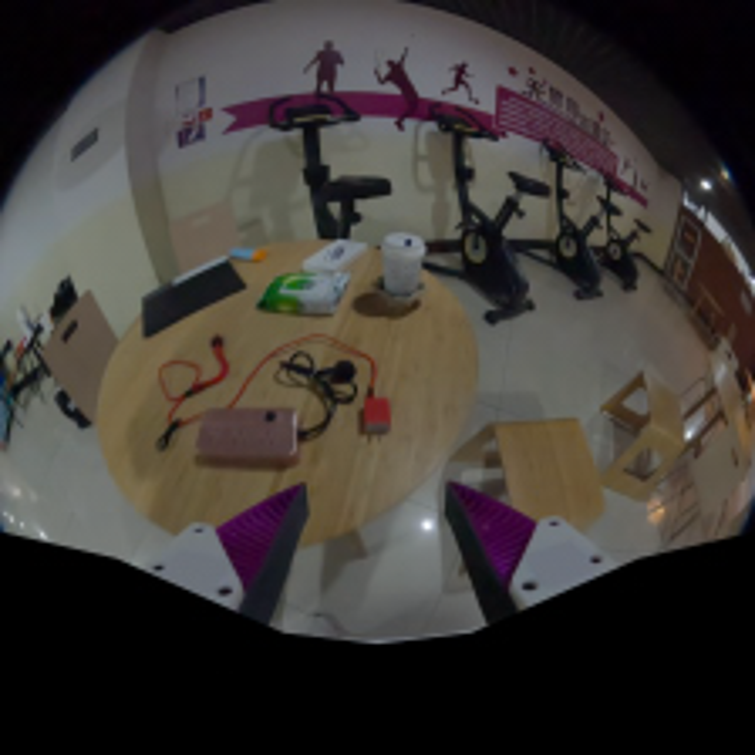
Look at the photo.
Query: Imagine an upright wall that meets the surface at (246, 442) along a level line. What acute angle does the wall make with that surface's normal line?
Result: 3°
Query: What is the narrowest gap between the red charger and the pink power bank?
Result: 9.7 cm
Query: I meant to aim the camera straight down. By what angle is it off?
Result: 41°
